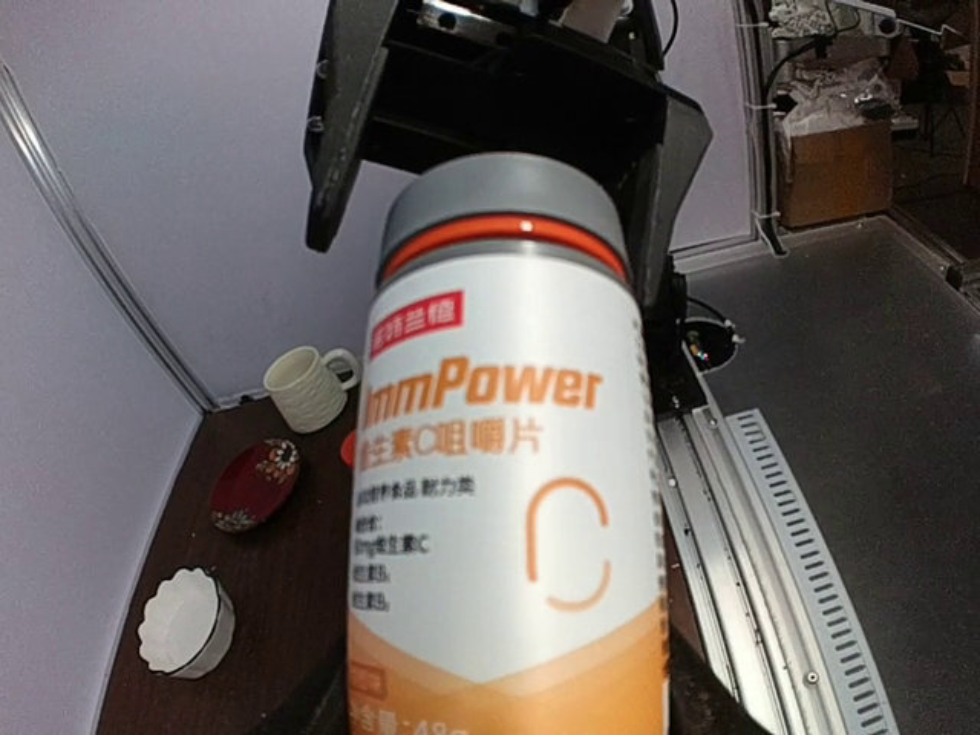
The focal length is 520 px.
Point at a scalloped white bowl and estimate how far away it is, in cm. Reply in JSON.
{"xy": [186, 631], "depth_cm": 47.6}
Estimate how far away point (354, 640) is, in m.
0.065
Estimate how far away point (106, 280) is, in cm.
67.7
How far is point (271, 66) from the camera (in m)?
0.528
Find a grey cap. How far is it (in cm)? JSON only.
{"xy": [487, 182], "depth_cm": 8.2}
